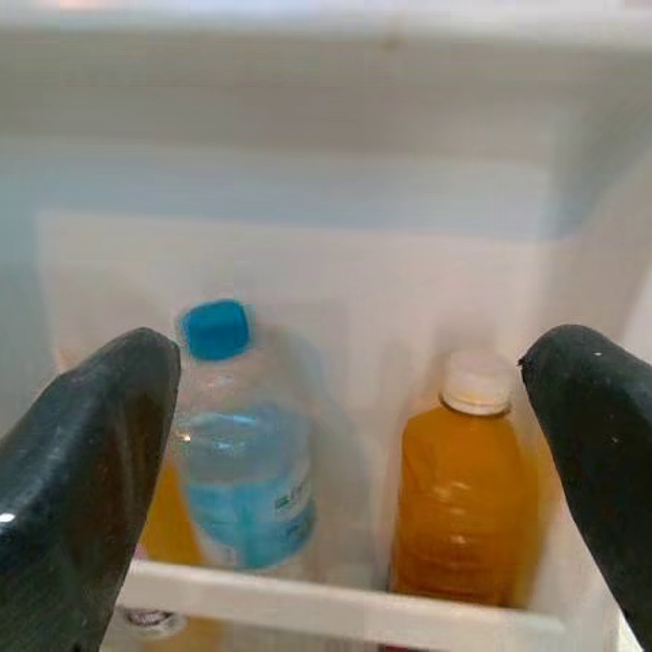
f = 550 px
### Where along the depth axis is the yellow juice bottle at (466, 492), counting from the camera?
Roughly 0.223 meters.

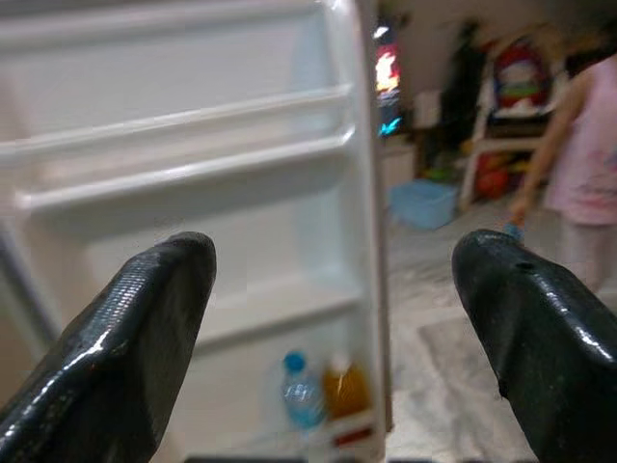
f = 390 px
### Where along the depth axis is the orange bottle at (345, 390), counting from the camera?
Roughly 0.575 meters.

